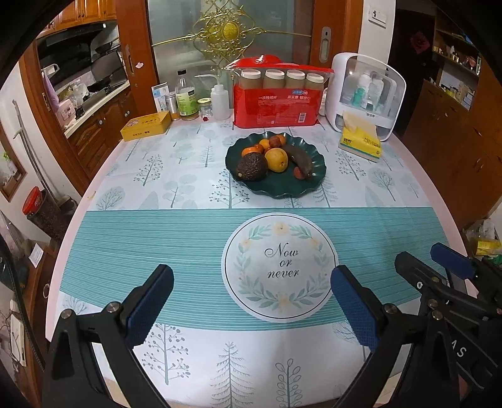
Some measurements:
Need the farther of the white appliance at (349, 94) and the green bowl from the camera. the white appliance
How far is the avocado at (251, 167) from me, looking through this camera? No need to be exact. 15 inches
